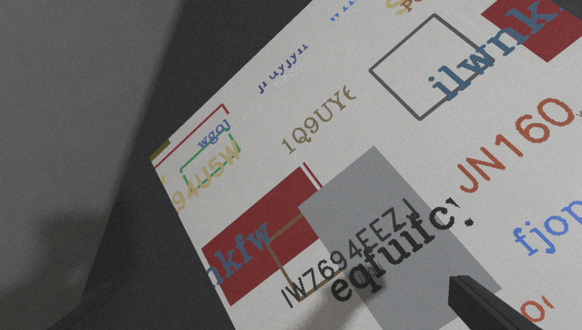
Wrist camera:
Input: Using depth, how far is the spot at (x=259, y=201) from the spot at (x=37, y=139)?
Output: ~0.430 m
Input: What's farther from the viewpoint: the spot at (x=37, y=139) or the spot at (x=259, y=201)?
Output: the spot at (x=37, y=139)
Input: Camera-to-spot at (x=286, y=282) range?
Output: ~0.148 m
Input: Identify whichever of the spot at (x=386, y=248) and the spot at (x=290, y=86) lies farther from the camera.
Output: the spot at (x=290, y=86)
